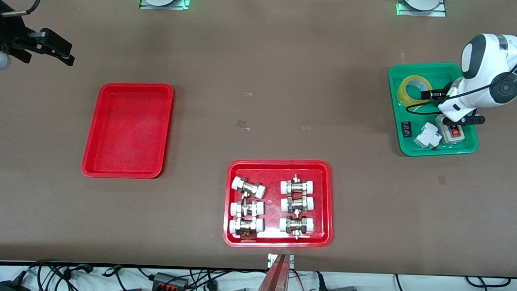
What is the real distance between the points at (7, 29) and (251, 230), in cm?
73.8
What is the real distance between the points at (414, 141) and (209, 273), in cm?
78.3
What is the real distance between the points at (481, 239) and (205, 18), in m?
1.238
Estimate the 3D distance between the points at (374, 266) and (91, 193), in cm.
92.8
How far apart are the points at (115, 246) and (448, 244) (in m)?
1.033
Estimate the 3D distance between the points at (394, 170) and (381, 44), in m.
0.479
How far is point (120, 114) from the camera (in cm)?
112.2
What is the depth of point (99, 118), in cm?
110.4
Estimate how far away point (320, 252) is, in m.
0.974
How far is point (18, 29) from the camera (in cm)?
54.8
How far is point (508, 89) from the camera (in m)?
0.693
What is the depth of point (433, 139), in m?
1.052
